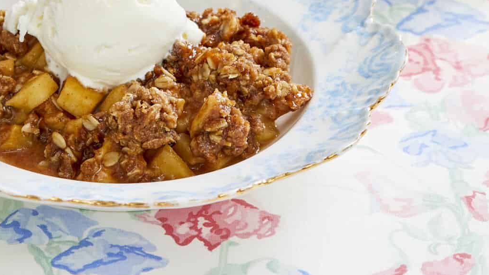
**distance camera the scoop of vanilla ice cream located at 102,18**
62.2 cm.

